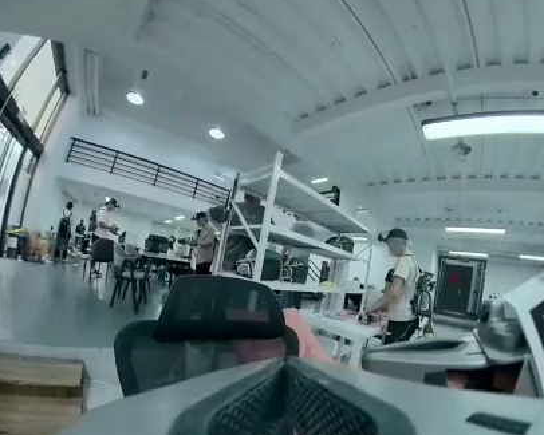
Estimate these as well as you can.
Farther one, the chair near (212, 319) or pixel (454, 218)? Looks like pixel (454, 218).
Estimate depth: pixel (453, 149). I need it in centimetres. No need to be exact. Around 145 cm.
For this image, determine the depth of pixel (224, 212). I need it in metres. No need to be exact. 1.78 m from the camera.
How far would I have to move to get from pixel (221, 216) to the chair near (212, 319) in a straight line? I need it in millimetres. About 1410 mm, straight-line.
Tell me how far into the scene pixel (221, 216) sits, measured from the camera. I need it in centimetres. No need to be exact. About 181 cm from the camera.
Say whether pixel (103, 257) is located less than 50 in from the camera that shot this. no
